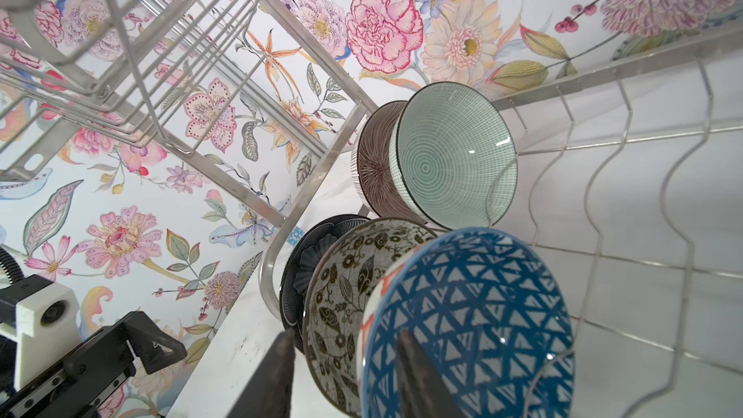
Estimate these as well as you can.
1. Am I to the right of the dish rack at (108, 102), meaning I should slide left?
Yep.
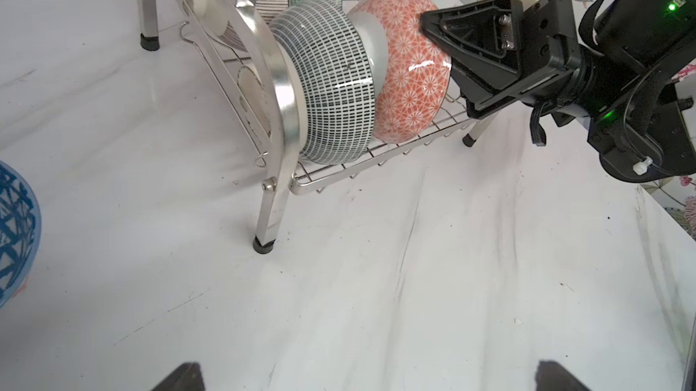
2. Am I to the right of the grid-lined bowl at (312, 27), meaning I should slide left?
Yep.
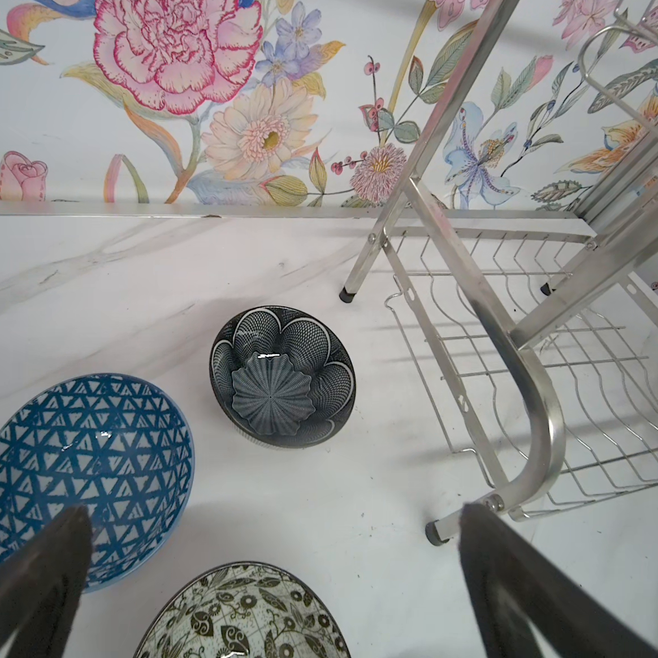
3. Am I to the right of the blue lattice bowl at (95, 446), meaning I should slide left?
Yep.
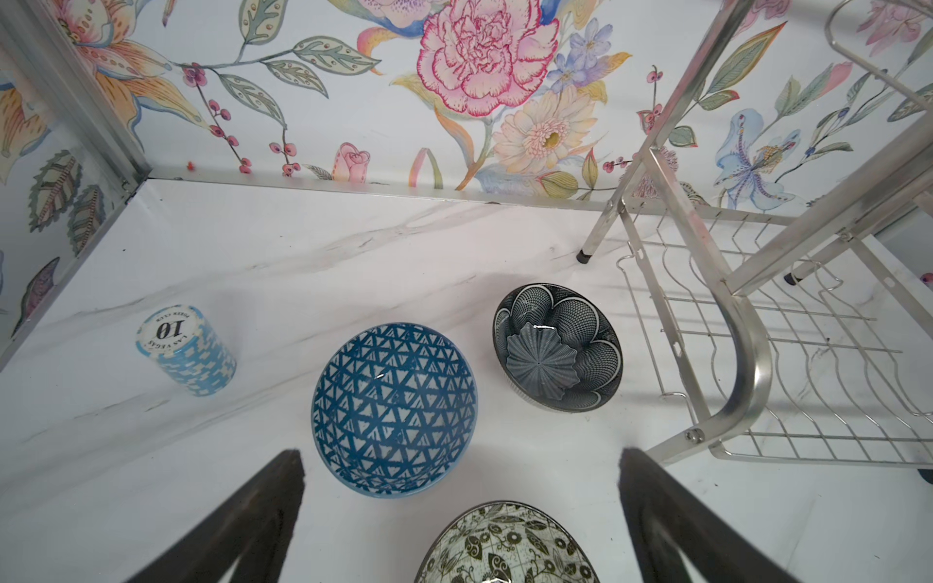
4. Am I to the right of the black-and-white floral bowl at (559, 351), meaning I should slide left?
Nope.
